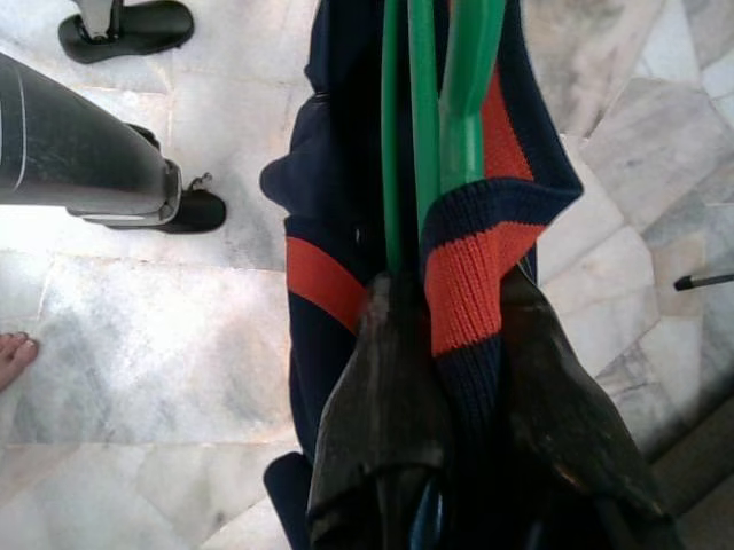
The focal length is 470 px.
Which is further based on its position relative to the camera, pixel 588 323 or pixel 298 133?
pixel 588 323

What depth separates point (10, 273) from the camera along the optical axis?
0.698 meters

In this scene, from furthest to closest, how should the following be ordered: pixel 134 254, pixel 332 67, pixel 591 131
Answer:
pixel 591 131
pixel 134 254
pixel 332 67

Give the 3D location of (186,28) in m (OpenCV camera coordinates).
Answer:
(-0.275, -0.364, 0.692)

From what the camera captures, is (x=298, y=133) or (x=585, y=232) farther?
(x=585, y=232)

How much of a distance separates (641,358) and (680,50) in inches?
25.09

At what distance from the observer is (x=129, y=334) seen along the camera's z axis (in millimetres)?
747

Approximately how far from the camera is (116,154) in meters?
0.321

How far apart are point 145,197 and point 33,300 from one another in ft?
1.566

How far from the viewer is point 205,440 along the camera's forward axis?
2.634 feet

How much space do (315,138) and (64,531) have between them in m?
0.948

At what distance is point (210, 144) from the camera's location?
2.426ft

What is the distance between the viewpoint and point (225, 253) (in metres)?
0.766

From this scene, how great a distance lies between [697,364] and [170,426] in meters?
1.098

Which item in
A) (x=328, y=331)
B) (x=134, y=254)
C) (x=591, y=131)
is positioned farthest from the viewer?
(x=591, y=131)

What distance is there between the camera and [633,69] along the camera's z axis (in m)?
0.913

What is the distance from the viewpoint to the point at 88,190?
305mm

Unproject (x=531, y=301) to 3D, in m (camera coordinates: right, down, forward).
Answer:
(0.023, 0.005, 0.065)

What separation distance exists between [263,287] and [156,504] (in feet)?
1.401

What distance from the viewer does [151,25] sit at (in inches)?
26.45

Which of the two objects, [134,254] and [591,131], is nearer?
[134,254]

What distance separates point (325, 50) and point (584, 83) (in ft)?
3.018

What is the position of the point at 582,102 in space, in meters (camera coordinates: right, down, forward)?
(0.416, -0.326, 0.898)
